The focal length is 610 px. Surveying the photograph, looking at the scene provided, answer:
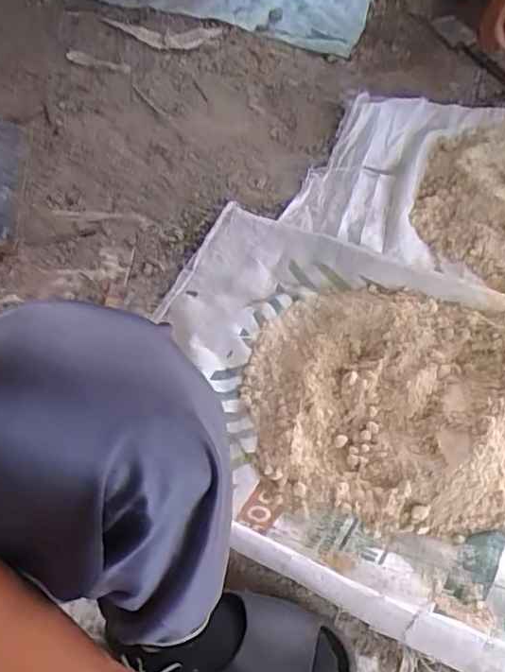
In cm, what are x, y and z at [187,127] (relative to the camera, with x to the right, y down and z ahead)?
(-11.0, -35.2, 114.7)

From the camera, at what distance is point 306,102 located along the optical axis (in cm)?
122.6

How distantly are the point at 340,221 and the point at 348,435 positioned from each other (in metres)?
0.368

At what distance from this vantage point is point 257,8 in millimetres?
1347

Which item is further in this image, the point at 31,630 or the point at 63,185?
the point at 63,185

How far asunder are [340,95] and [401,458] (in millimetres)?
786

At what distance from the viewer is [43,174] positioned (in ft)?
3.518

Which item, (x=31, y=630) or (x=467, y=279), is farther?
(x=467, y=279)

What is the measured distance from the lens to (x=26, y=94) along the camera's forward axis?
1.195 m

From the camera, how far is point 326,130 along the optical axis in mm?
1148

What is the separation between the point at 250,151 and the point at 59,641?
926 millimetres

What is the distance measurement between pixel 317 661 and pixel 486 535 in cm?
24.1

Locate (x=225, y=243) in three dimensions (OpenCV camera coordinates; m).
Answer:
(-0.038, -0.131, 0.963)

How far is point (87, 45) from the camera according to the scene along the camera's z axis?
1.279m

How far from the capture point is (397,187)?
103.7cm

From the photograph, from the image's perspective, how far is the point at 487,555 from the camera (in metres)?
0.637

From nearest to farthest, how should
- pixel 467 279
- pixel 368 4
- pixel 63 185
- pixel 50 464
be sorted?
pixel 50 464, pixel 467 279, pixel 63 185, pixel 368 4

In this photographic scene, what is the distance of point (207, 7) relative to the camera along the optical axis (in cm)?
138.1

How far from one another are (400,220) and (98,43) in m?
0.705

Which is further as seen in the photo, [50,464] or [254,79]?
[254,79]

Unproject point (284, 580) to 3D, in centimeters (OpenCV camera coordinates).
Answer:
(3.5, 27.2, 64.3)

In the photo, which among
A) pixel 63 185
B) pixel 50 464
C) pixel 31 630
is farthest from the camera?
pixel 63 185

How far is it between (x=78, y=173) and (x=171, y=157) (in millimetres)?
158
